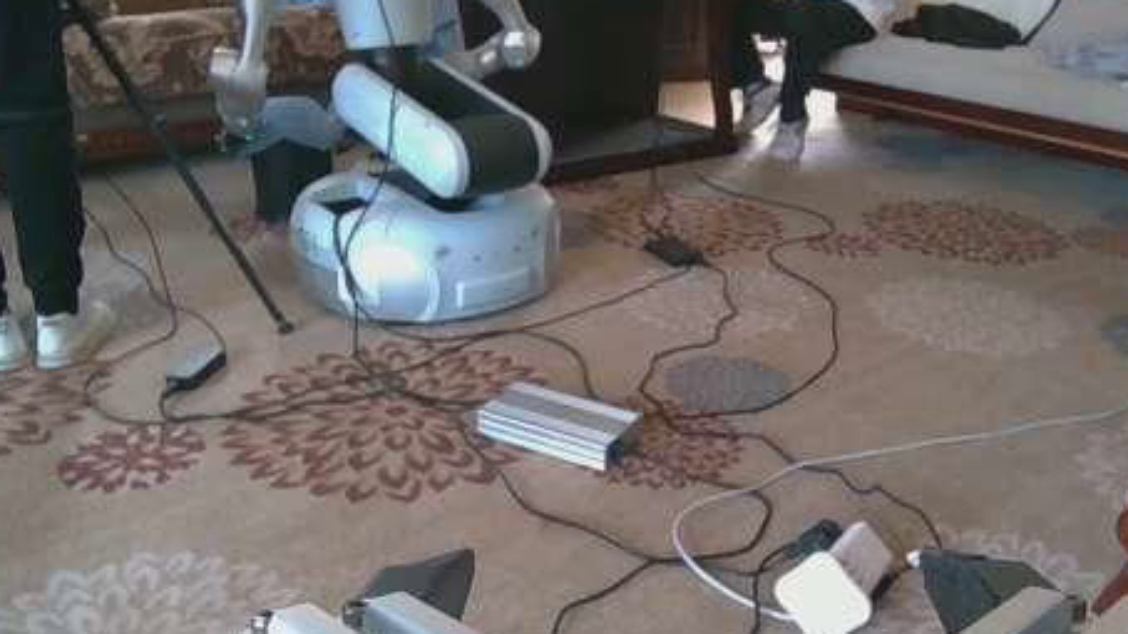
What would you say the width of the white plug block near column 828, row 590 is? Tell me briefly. The white plug block near column 828, row 590: about 0.10 meters.
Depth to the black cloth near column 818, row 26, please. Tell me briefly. The depth is 3.45 meters.
